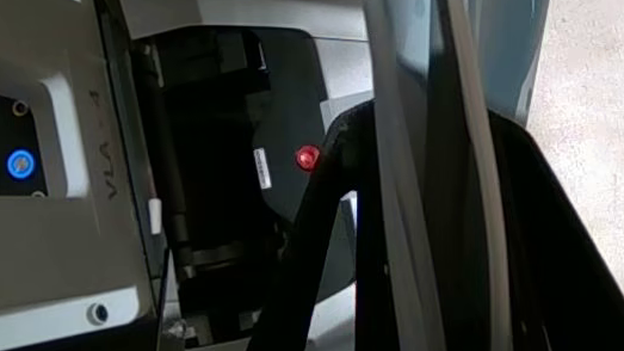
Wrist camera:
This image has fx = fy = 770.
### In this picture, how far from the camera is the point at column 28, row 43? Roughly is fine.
Estimated at 14 inches.

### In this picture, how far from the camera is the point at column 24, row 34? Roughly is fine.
Estimated at 14 inches.

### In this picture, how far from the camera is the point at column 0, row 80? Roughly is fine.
Estimated at 15 inches.

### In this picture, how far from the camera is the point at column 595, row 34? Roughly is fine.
Estimated at 10 inches.

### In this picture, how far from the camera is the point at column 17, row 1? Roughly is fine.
Estimated at 14 inches.

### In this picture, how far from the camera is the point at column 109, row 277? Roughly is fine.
Estimated at 16 inches.

